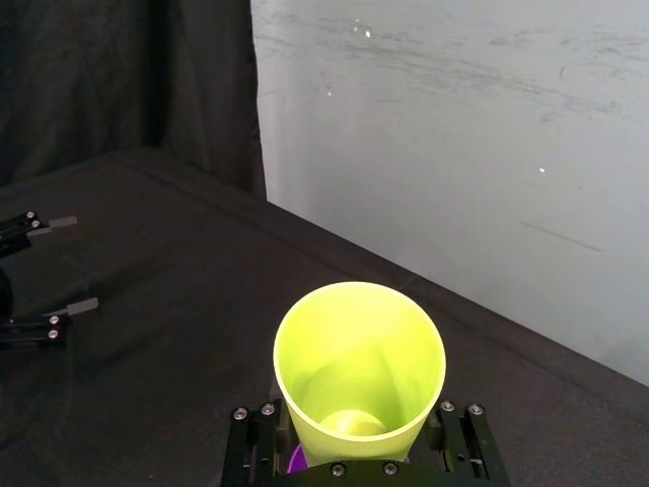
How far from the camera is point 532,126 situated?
0.538 m

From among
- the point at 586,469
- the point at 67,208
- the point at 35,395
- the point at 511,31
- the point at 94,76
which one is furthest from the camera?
the point at 94,76

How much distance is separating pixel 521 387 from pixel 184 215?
0.452 metres

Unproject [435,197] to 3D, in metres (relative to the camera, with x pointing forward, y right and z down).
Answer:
(0.699, 0.187, -0.092)

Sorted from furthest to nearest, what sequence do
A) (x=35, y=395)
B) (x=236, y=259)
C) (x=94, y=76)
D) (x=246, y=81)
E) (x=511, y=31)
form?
(x=246, y=81), (x=94, y=76), (x=511, y=31), (x=236, y=259), (x=35, y=395)

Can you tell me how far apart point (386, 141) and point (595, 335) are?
0.461 m

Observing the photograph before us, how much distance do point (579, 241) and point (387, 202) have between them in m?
0.333

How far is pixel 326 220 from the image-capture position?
937 mm

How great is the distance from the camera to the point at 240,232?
1.691 feet

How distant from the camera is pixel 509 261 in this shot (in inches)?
25.80

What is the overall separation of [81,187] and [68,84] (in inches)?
6.40

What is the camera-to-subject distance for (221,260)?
0.471 meters

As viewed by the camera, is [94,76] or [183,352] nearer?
[183,352]

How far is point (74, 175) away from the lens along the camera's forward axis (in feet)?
2.114

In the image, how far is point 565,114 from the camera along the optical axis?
506 mm

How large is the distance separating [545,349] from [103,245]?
0.506 meters

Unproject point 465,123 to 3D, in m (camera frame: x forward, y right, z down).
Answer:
(0.602, 0.208, -0.192)

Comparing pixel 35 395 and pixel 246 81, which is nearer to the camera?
pixel 35 395

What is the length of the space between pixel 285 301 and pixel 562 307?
467mm

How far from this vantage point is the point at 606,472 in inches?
10.98

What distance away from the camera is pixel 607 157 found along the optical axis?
495mm

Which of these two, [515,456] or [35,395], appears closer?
[515,456]

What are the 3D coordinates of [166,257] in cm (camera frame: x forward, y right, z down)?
(47.5, -19.3, 0.9)
